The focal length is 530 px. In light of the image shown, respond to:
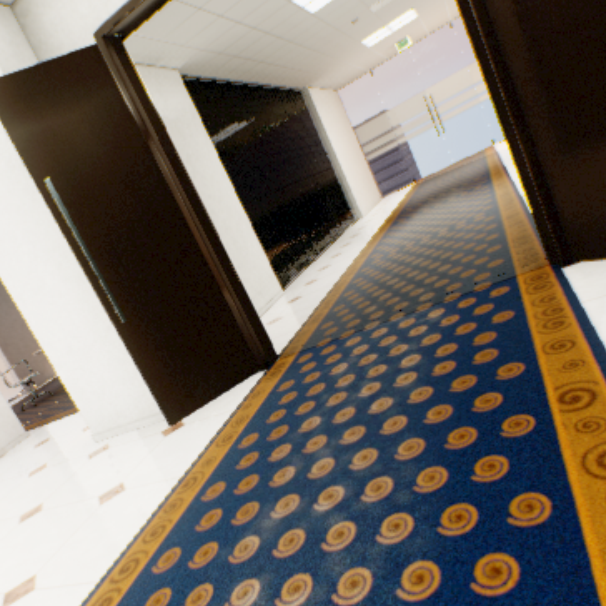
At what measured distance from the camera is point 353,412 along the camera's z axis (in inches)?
98.5

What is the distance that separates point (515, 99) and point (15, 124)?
2.84 m

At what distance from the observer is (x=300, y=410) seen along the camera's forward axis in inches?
111

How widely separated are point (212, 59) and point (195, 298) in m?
4.44

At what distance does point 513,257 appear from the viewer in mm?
3855

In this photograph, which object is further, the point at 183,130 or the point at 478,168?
the point at 478,168

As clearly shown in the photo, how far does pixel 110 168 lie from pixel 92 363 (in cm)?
143

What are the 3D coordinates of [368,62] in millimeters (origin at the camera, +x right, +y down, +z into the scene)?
(1370, -5388, 13277)

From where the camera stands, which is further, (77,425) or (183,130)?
(183,130)

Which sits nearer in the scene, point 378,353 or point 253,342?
point 378,353

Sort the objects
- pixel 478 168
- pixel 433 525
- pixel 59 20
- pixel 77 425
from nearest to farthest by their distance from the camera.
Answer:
pixel 433 525 → pixel 59 20 → pixel 77 425 → pixel 478 168

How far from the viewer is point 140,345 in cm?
348

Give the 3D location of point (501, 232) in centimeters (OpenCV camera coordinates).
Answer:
(158, -53, 474)

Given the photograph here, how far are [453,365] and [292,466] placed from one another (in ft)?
2.91

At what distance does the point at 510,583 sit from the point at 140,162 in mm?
3249

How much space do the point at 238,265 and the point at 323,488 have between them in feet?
14.8

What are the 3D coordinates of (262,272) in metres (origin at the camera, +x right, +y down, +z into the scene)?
(-0.55, -0.35, 6.74)

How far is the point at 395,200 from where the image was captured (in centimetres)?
1271

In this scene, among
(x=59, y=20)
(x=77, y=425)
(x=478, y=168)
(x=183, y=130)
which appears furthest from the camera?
(x=478, y=168)

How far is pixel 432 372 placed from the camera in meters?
2.57

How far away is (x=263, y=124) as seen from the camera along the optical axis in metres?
9.32

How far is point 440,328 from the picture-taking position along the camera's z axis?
3.10m

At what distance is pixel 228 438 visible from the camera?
2852mm
